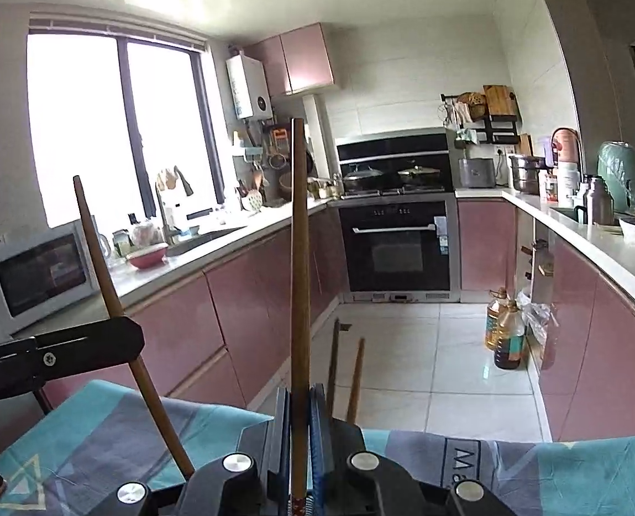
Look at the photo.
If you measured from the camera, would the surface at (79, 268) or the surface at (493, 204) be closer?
Going with the surface at (79, 268).

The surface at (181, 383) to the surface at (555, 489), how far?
They're about 43.2 inches apart.

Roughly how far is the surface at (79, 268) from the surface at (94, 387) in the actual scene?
Approximately 20.2 inches.

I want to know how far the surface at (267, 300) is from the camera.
64.0 inches, roughly.

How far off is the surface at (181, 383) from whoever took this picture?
40.4 inches, roughly.

